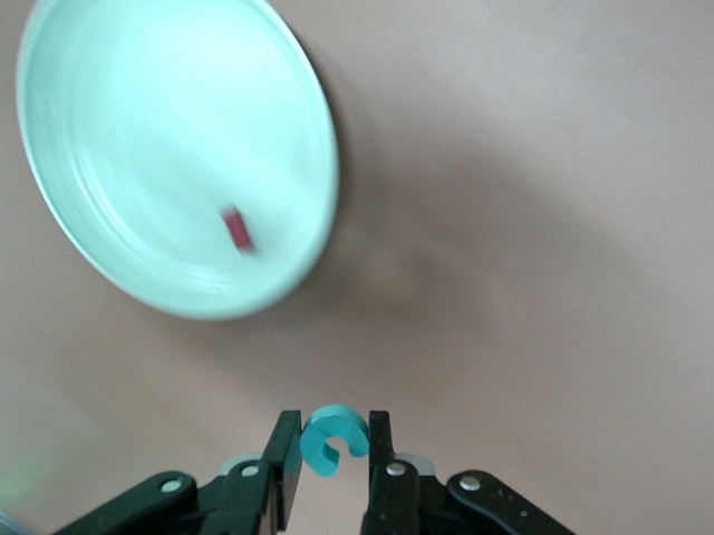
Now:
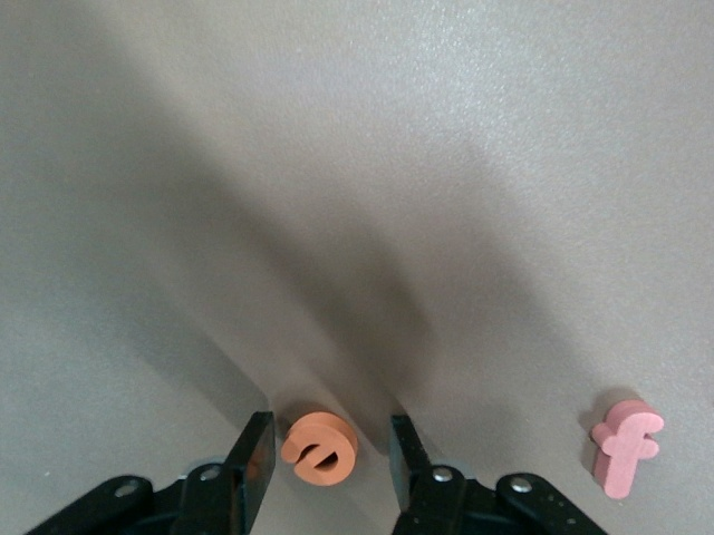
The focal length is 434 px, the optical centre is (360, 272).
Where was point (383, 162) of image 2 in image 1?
[616, 451]
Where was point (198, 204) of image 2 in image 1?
[520, 472]
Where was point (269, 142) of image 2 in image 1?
[555, 447]
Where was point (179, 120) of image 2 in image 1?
[508, 442]
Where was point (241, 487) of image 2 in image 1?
on the gripper
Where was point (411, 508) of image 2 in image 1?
on the gripper
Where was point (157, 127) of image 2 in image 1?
[497, 445]
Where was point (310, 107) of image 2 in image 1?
[575, 433]
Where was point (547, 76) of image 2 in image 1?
[698, 415]
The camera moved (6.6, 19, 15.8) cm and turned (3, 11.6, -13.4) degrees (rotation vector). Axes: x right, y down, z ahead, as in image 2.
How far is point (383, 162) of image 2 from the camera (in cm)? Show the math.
Same point in image 1: (616, 451)
Lens distortion: small
Corrected for the turn = (616, 451) rotated by (-3, -11.6, 13.4) degrees = (468, 504)
Shift in y = 504 - 162 = 342 px
Pixels from centre = 504 - 272 = 232 px
Depth = (focal length * move down - pixels from centre * move ahead) / shift = (434 * 19 - 232 * 15.8) / 342 = (8246 - 3665.6) / 342 = 4580.4 / 342 = 13.4 cm
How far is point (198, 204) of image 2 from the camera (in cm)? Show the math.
Same point in image 1: (520, 472)
Lens distortion: small
Corrected for the turn = (520, 472) rotated by (-3, -11.6, 13.4) degrees = (378, 513)
Shift in y = 513 - 204 = 309 px
Pixels from centre = 513 - 272 = 241 px
Depth = (focal length * move down - pixels from centre * move ahead) / shift = (434 * 19 - 241 * 15.8) / 309 = (8246 - 3807.8) / 309 = 4438.2 / 309 = 14.4 cm
